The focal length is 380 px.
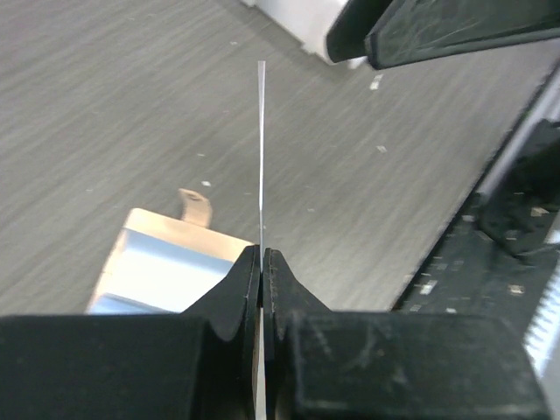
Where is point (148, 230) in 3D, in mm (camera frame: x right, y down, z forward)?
(-107, 17, 302)

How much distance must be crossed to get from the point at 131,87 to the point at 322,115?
191 millimetres

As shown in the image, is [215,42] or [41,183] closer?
[41,183]

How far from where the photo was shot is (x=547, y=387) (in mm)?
332

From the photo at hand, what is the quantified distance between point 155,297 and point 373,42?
224 millimetres

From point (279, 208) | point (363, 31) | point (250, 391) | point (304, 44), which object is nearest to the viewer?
point (250, 391)

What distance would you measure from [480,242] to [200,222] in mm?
273

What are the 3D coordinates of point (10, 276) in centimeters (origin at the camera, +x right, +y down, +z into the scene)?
(-19.7, 4.8, 26.6)

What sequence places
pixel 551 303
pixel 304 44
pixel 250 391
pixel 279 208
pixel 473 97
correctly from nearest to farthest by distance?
pixel 250 391, pixel 279 208, pixel 551 303, pixel 304 44, pixel 473 97

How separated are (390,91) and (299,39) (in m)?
0.119

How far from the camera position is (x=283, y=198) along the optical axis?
1.135 feet

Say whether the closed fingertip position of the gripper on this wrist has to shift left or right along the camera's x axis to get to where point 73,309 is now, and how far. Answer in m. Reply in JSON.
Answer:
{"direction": "left", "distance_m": 0.142}

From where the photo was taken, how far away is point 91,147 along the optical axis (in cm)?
32.0

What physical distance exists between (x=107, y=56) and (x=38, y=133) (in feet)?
0.341

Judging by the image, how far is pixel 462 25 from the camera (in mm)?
134

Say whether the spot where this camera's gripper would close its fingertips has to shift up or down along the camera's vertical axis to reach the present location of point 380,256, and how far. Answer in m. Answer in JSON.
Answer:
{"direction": "down", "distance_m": 0.024}

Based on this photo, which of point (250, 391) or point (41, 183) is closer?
point (250, 391)

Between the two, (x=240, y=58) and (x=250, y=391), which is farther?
(x=240, y=58)

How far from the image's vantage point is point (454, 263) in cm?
36.2

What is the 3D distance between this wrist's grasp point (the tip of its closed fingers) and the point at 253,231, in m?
0.177

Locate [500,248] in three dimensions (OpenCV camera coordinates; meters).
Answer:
(0.218, 0.038, 0.379)

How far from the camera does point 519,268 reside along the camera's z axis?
37.4 centimetres

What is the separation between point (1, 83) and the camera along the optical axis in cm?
32.4

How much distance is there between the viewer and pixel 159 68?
370mm

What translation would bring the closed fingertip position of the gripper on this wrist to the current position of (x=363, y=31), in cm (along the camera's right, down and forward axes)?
(4.6, -10.0, 2.3)

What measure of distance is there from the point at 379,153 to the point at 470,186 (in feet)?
0.349

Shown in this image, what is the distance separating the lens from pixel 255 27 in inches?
16.71
